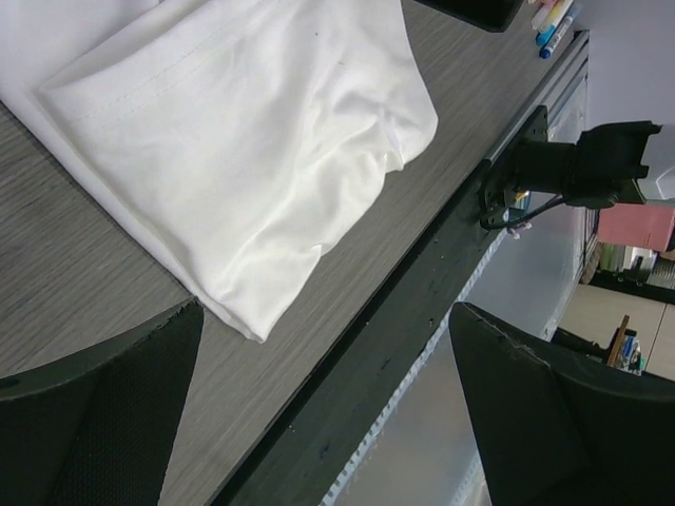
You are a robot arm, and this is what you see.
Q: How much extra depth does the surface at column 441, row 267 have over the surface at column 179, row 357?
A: 32.3 cm
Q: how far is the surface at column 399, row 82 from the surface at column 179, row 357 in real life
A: 24.0 cm
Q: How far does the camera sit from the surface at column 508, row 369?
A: 10.0 cm
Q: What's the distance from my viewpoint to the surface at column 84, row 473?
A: 7.7 cm
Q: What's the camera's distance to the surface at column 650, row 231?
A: 95.0 cm
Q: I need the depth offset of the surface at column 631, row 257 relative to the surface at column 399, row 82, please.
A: 104.5 cm
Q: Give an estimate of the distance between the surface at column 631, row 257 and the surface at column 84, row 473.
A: 160.6 cm
